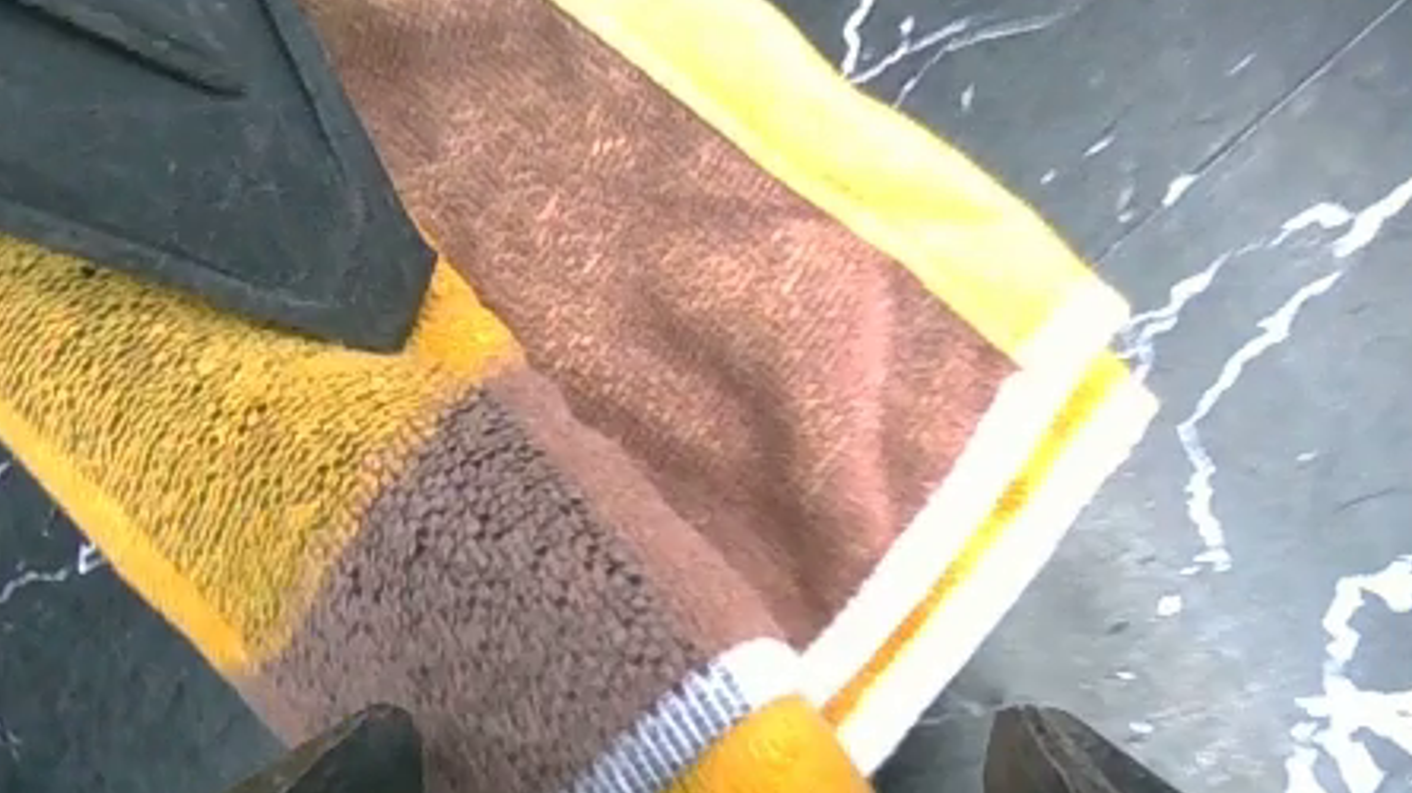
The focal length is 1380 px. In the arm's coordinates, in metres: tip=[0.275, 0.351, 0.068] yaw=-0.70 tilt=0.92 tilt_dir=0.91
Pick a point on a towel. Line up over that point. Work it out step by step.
Towel: at (648, 528)
Spot straight below the gripper: (699, 734)
Error right in the picture ≈ -0.007 m
Error up in the picture ≈ 0.023 m
Picture right, in the arm's axes = (cos(yaw), sin(yaw)) = (cos(-0.70), sin(-0.70)) = (0.765, -0.644)
Picture up, in the arm's axes = (-sin(yaw), cos(yaw)) = (0.644, 0.765)
Move = error right * picture right + error up * picture up = -0.007 * (0.765, -0.644) + 0.023 * (0.644, 0.765) = (0.009, 0.022) m
New position = tip + move = (0.275, 0.351) + (0.009, 0.022) = (0.284, 0.373) m
Distance to move = sqrt(0.009^2 + 0.022^2) = 0.024 m
Lined up before the move (within 0.02 m)? 0.024 >= 0.02, so no
